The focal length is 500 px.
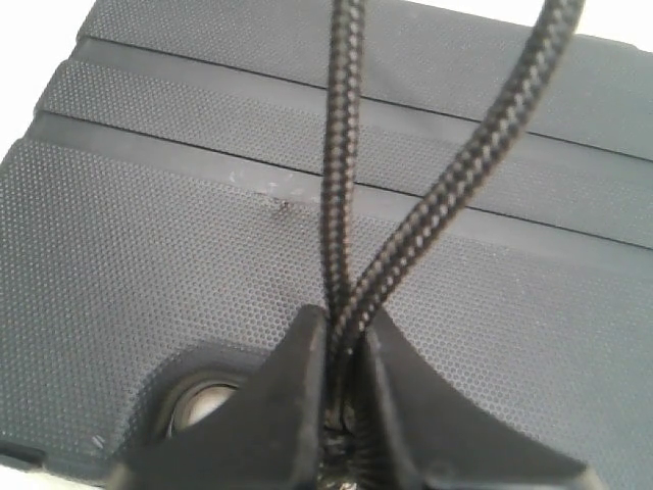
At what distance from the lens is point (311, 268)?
0.232 metres

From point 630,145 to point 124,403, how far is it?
0.281 metres

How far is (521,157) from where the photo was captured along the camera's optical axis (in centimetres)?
26.6

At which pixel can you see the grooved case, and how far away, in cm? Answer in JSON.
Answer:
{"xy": [154, 226], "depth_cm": 23.1}

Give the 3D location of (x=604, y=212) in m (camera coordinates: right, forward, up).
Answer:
(0.142, 0.259, 0.005)

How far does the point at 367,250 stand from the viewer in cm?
23.5

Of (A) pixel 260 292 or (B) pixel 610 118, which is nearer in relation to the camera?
(A) pixel 260 292

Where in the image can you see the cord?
(342,153)

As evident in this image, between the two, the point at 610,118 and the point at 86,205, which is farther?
the point at 610,118

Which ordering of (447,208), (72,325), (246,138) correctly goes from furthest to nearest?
(246,138) → (72,325) → (447,208)

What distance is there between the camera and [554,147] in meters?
0.272

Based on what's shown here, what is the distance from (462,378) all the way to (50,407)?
16.7 centimetres

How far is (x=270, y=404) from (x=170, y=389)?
146 mm

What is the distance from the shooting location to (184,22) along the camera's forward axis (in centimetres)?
27.8

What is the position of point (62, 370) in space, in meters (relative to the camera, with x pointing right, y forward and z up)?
(-0.104, 0.202, -0.058)

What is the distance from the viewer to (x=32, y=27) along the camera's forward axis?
26.7cm

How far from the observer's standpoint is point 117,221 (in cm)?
23.0

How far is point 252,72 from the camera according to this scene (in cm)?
26.9
